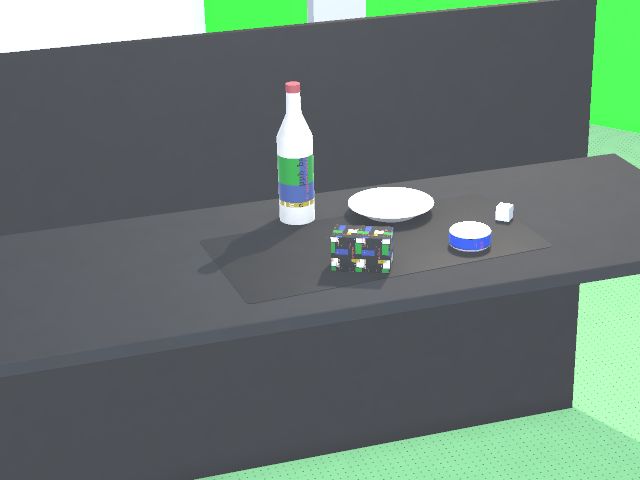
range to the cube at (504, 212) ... 2.73 m
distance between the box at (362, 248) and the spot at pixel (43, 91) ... 0.82 m
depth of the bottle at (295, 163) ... 2.69 m
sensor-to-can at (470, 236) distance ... 2.58 m
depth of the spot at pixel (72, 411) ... 3.11 m
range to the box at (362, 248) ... 2.50 m
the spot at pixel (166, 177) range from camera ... 2.96 m
